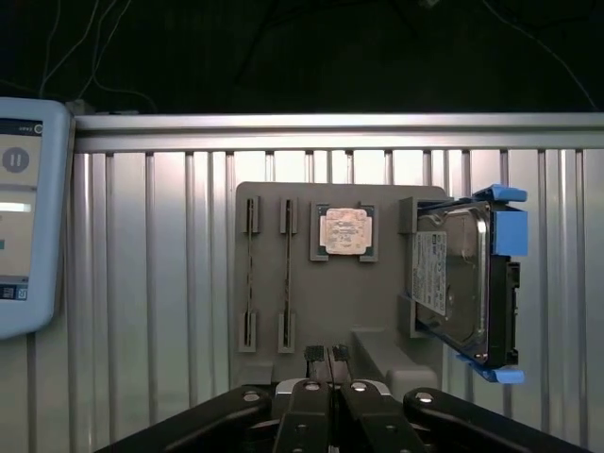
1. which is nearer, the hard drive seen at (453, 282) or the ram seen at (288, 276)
hard drive
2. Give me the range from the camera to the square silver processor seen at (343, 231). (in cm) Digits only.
35
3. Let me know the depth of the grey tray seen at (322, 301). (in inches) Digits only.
14
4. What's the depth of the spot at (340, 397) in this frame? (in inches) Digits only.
4
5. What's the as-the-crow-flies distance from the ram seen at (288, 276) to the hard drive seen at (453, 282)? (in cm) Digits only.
15
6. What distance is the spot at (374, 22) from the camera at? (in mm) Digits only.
1205
